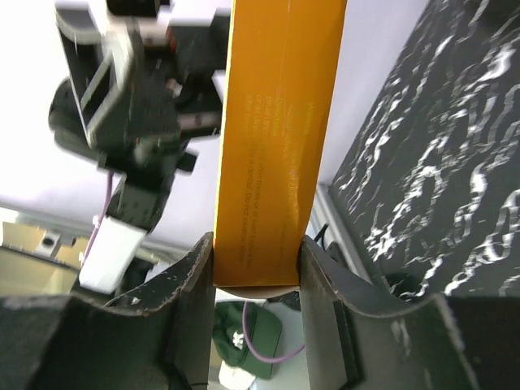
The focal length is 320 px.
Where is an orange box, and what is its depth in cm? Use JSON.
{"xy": [286, 41], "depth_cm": 10.1}
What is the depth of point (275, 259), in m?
0.125
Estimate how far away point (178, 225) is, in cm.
82.2
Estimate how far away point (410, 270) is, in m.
0.399
